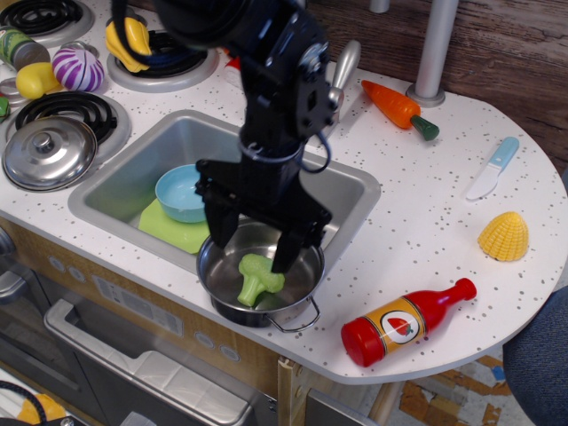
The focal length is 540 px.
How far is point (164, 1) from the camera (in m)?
0.20
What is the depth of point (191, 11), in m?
0.20
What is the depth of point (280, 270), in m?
0.40
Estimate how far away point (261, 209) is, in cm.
38.1
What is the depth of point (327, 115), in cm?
32.7
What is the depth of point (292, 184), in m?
0.38
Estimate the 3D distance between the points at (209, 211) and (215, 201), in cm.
1.3
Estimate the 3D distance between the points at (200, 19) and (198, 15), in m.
0.002
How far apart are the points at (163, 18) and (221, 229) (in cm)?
20.8
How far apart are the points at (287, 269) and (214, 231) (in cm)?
6.1
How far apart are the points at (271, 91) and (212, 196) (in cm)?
9.8
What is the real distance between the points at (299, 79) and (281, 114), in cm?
2.9
